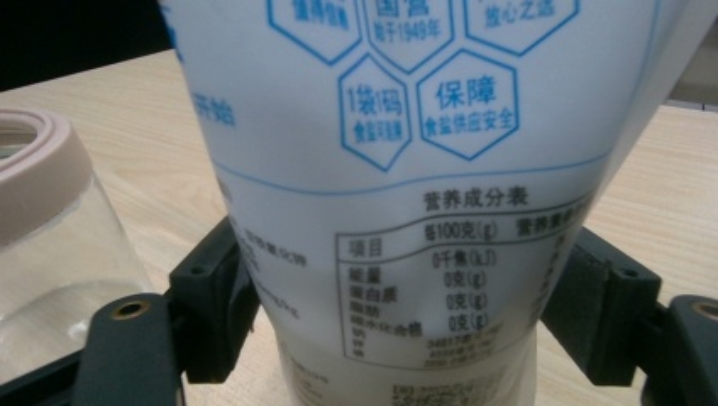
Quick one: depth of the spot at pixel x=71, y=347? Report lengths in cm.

12.8 cm.

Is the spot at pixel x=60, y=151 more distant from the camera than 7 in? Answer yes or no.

No.

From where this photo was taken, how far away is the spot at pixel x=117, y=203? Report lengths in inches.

9.6 in.

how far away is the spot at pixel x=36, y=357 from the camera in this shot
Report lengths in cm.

12.3 cm.

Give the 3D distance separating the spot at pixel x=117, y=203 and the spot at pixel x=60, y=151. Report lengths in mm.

141 mm.

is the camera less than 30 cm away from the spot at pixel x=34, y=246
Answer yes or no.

Yes.

